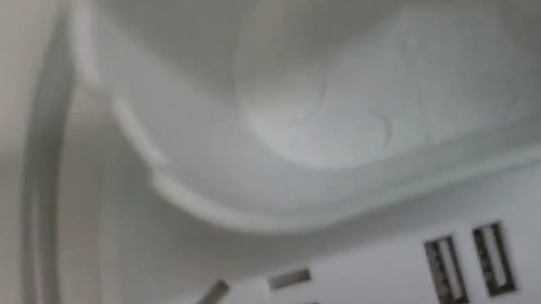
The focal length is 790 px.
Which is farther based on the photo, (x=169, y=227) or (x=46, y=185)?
(x=46, y=185)

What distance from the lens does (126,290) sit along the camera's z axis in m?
0.143

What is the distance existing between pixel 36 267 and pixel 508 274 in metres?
0.097

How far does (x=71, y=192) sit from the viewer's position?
17.0cm

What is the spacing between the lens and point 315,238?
0.136 metres

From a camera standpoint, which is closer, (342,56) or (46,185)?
(342,56)

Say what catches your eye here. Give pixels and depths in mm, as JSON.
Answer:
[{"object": "USB ports", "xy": [495, 260], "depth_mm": 132}, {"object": "cup", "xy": [417, 46], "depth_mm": 133}]

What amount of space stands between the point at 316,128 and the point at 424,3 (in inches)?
1.11

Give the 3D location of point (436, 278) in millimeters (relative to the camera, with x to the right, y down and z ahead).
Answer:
(29, 22, 134)

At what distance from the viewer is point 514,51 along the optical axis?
129 millimetres

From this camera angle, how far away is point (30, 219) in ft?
0.562

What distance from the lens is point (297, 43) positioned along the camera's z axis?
13.4 centimetres

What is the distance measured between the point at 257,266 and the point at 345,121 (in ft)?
0.096

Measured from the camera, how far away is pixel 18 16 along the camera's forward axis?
0.547 feet

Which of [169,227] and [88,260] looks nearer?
[169,227]

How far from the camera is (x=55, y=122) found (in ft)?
0.553

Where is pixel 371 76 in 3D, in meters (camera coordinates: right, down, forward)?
(0.017, -0.013, 0.134)
